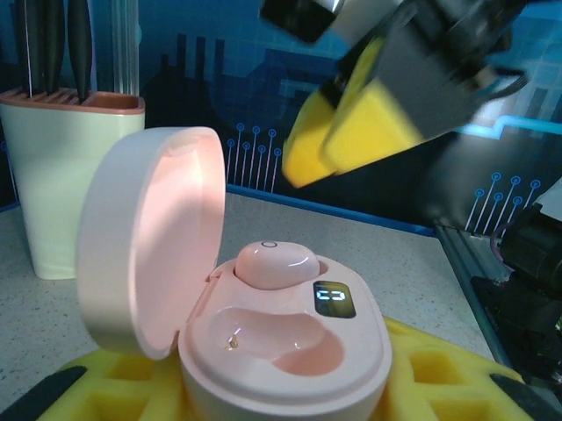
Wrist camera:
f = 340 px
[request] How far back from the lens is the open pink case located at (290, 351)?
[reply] 2.5 in
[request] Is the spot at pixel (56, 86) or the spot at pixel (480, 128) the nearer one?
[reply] the spot at pixel (56, 86)
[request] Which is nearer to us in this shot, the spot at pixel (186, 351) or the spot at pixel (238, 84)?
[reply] the spot at pixel (186, 351)
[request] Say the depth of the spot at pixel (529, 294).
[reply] 15.7 in
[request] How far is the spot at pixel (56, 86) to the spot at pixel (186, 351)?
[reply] 17.2 in
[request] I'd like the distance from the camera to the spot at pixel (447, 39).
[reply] 6.4 in
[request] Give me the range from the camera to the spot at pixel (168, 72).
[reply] 29.6 in
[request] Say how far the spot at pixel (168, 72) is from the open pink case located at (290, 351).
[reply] 31.6 in
